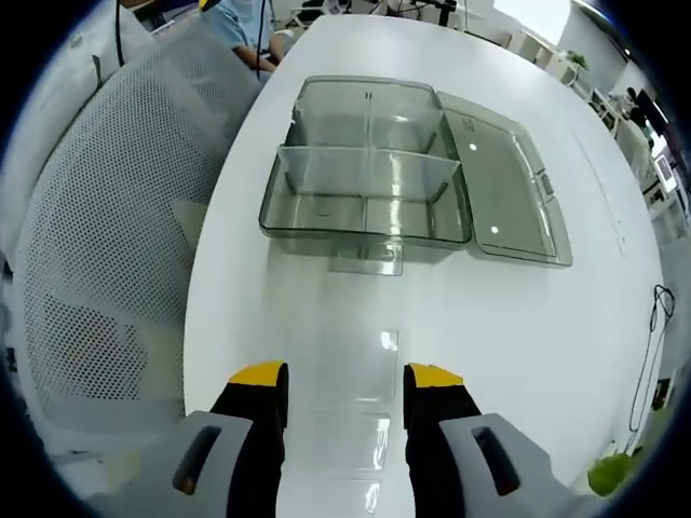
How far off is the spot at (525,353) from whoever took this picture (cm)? 12.9
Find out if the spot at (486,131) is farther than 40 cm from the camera no
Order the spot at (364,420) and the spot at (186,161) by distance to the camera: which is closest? spot at (364,420)
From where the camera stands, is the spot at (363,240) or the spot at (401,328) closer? spot at (363,240)
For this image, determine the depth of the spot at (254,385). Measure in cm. 7.8
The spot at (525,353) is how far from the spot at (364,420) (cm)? 13.3
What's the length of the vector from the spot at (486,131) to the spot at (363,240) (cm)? 17.5
